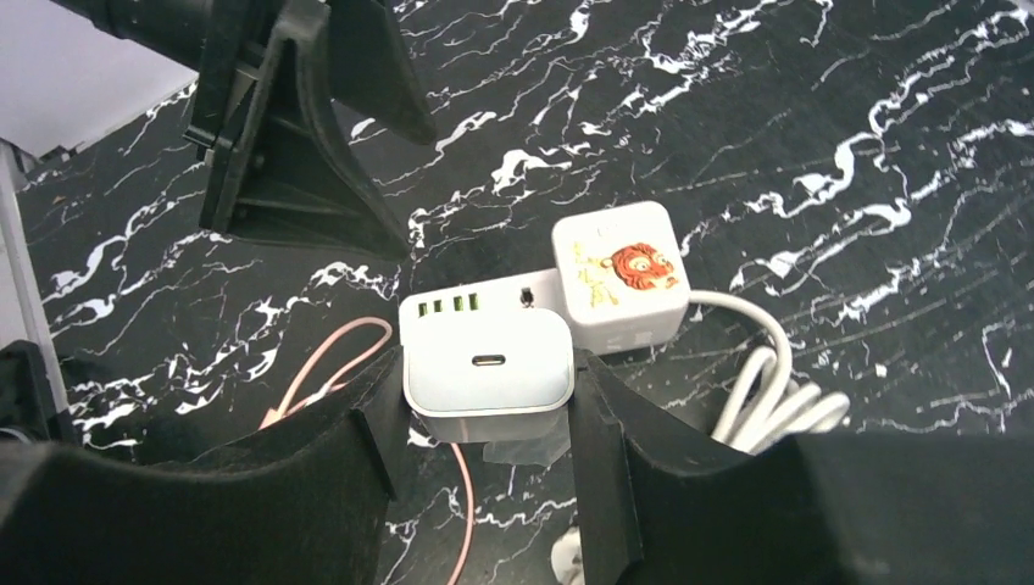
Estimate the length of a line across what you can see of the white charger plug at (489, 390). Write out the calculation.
Actual span ≈ 3.5 cm
Edges: (485, 311), (492, 440)
Span in the image = sqrt((492 - 485)^2 + (440 - 311)^2) = 129 px
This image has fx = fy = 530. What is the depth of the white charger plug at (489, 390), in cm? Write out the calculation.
Distance from the camera = focal length * actual span / span in the image = 530 * 3.5 / 129 = 14.4 cm
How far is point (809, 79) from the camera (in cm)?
36.5
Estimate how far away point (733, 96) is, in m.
0.370
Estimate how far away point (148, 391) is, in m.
0.362
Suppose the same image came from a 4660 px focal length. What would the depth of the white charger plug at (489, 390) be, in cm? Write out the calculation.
Distance from the camera = focal length * actual span / span in the image = 4660 * 3.5 / 129 = 126.4 cm
